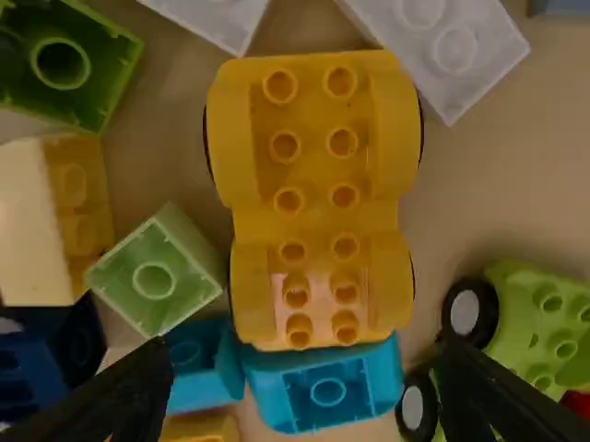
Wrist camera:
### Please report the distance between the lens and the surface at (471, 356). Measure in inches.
approx. 3.1in

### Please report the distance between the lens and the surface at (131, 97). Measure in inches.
approx. 4.6in

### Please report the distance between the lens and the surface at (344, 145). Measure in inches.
approx. 4.0in

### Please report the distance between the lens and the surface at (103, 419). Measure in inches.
approx. 2.6in

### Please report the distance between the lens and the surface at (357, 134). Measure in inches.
approx. 4.0in

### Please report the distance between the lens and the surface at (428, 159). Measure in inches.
approx. 5.1in

